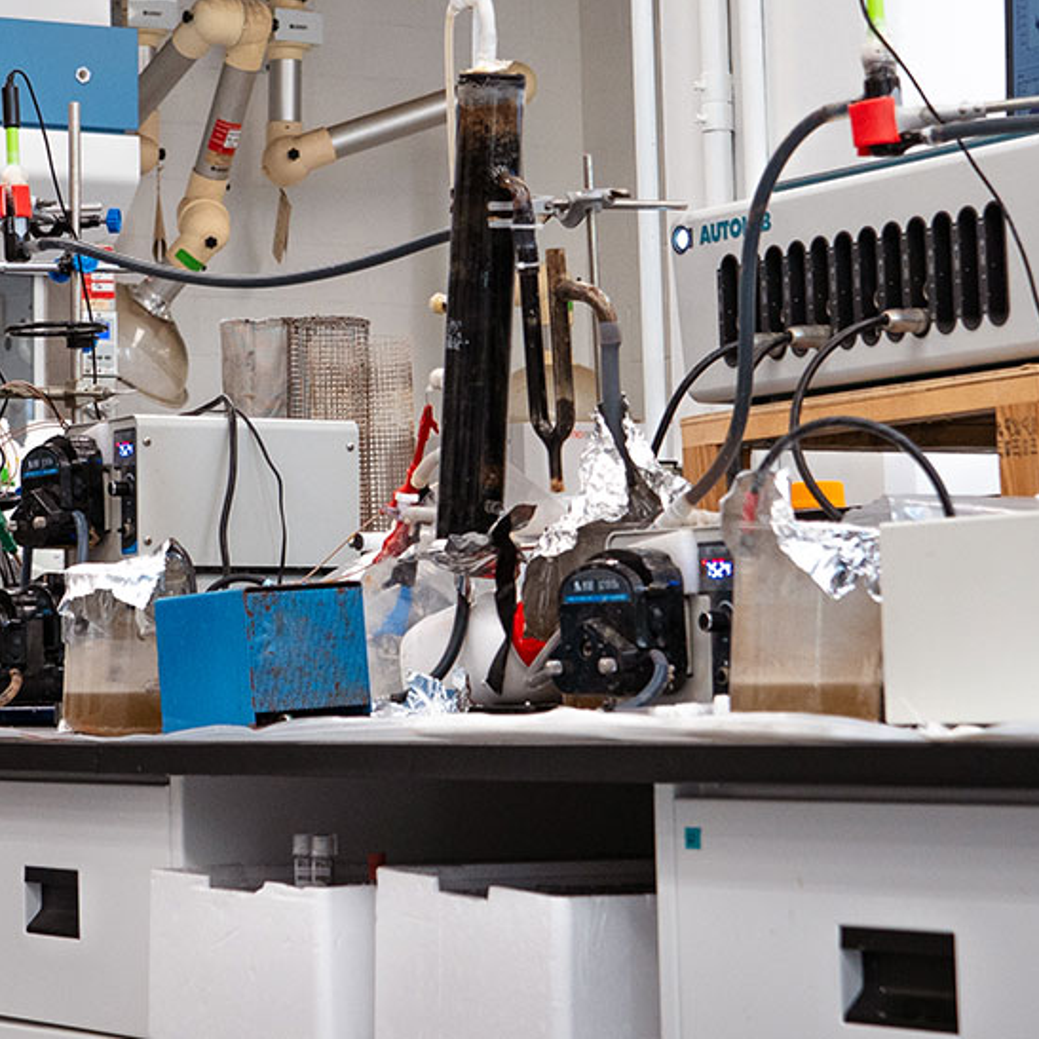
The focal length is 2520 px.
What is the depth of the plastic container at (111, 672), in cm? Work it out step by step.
Edges: (107, 593), (107, 736)
Actual size ~ 12.4 cm
Apparent size = 736 - 593 = 143 px
Depth = focal length * actual size / apparent size = 2520 * 12.4 / 143 = 218.5 cm
